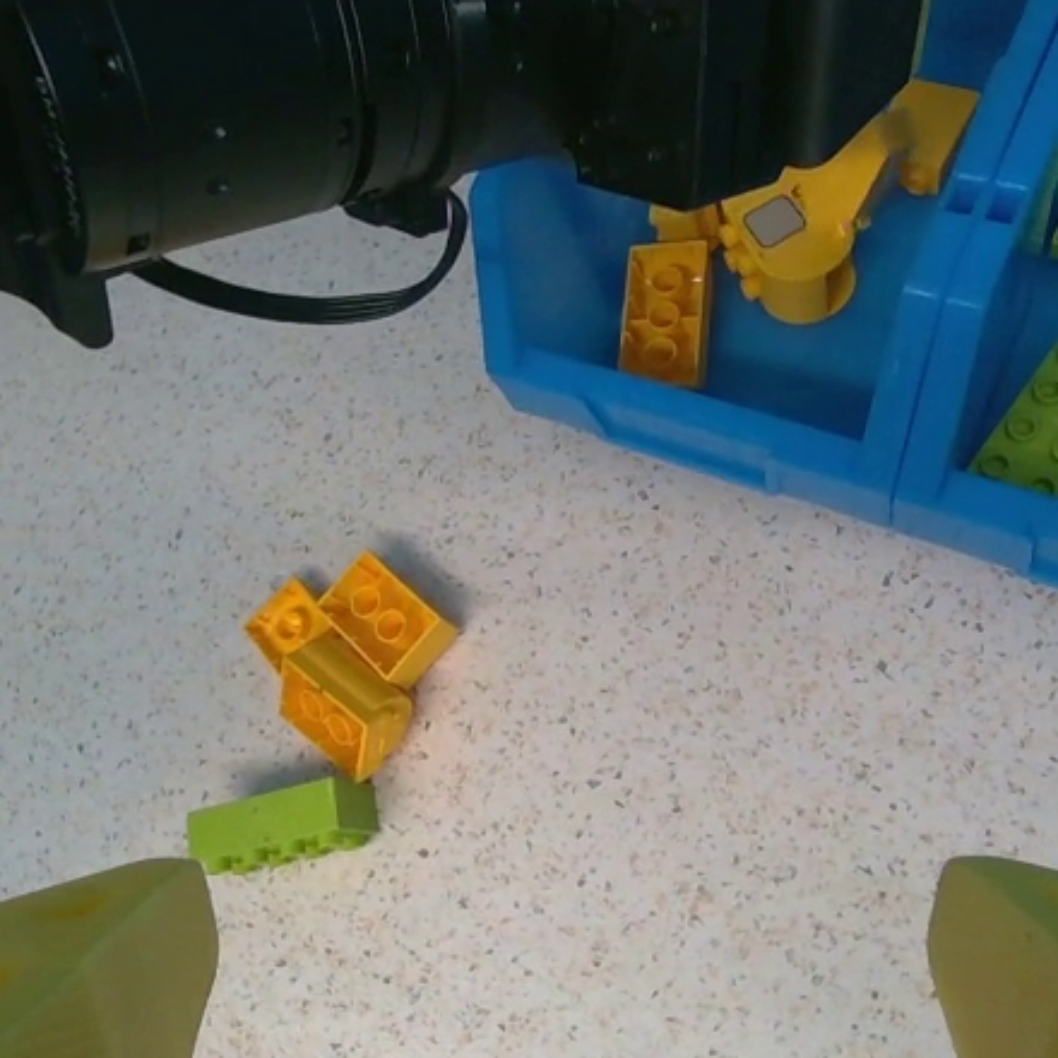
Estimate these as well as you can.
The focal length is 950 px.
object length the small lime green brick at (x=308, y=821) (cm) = 7.0
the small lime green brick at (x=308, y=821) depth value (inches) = 13.4
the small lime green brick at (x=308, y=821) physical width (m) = 0.025
